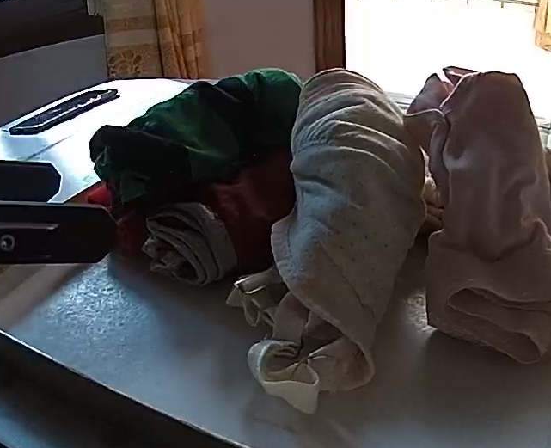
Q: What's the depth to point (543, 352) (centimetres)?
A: Depth: 19.5 centimetres.
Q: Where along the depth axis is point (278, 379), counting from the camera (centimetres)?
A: The camera is 19.1 centimetres from point (278, 379).
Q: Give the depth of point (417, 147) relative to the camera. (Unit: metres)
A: 0.249 metres.
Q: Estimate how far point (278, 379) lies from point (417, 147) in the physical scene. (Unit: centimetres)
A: roughly 13.1 centimetres
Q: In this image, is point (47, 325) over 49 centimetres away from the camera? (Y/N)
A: N
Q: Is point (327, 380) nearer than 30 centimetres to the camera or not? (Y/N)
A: Y
